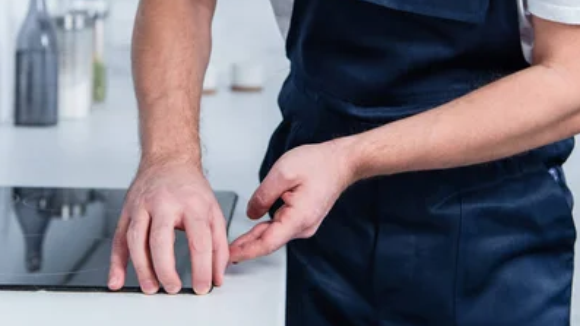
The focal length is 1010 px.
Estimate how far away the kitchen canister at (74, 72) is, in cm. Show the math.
Edge pixels: (74, 10), (78, 118)
Actual span ≈ 23.8 cm
Span in pixels = √((78 − 74)² + (118 − 10)²) = 108 px
Distance from the camera = focal length × actual span / span in pixels = 1010 × 23.8 / 108 = 222.6 cm
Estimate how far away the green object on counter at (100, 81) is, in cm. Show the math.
Edge pixels: (100, 60), (99, 103)
Actual span ≈ 10.7 cm
Span in pixels = √((100 − 99)² + (103 − 60)²) = 43 px
Distance from the camera = focal length × actual span / span in pixels = 1010 × 10.7 / 43 = 251.3 cm
